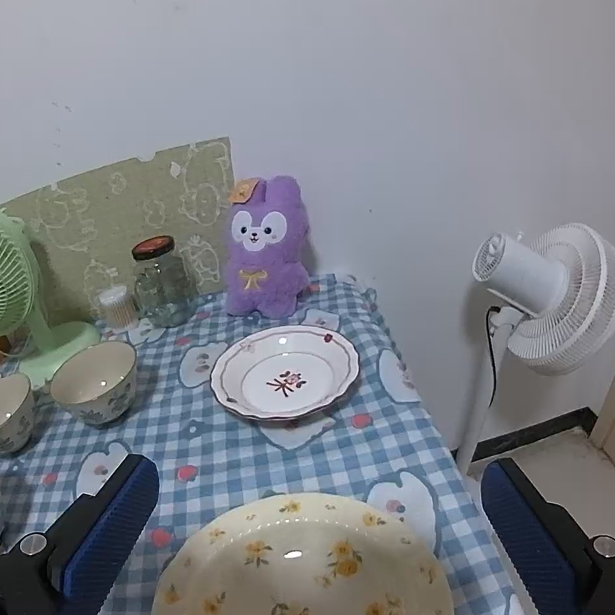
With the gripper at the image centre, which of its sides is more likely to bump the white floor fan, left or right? right
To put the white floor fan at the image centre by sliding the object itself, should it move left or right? left
